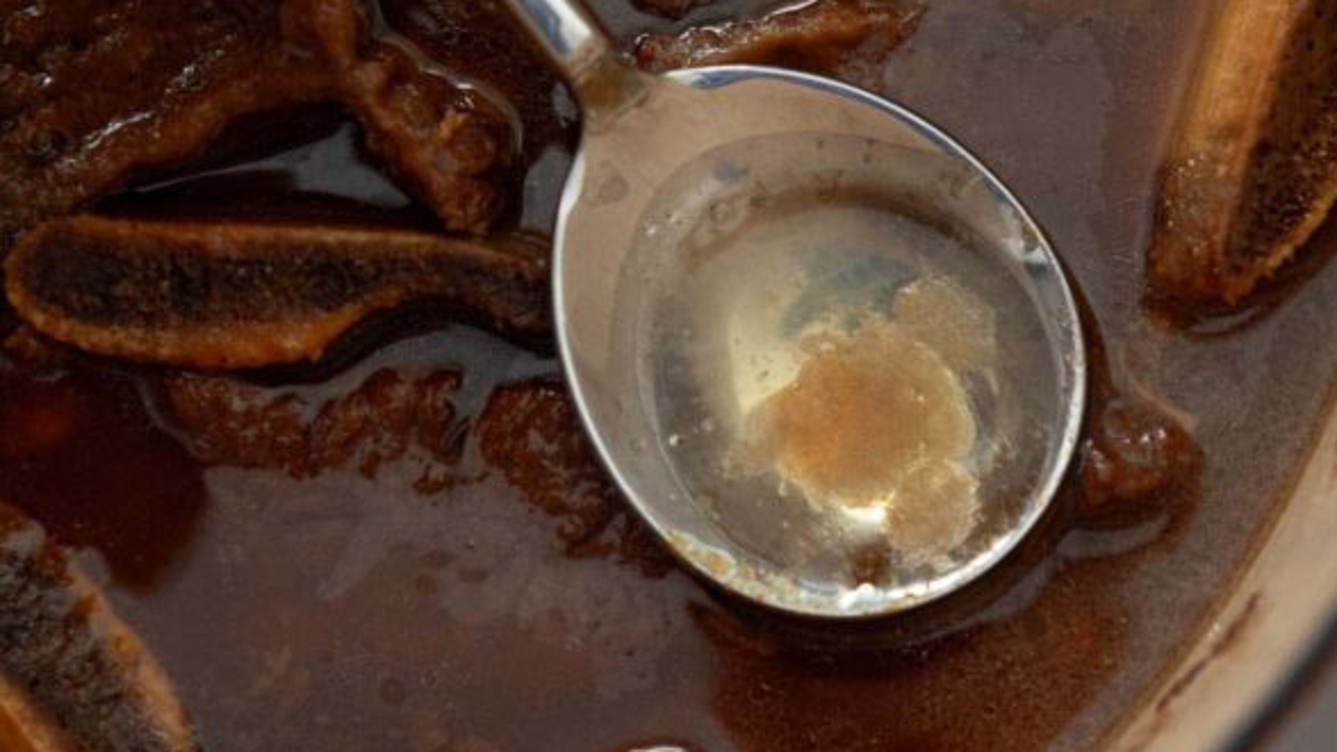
Compute the norm of the vector from the point at (x=1073, y=666) to the spoon bowl at (x=814, y=340).
Answer: 50 mm
distance camera the spoon bowl at (x=814, y=340)
Answer: 409 mm
Length of the straight line joining the point at (x=891, y=203) and the point at (x=33, y=14)?
Answer: 106 mm
Give me the depth of the point at (x=891, y=203).
Answer: 411 mm
What's the z-distance of the point at (x=1073, y=666) from the camera?
Answer: 403 mm
If I'm looking through this camera, how far away is the point at (x=784, y=595)?
Answer: 399 mm
What's the depth of the point at (x=33, y=14) in this frame?
Answer: 409 mm
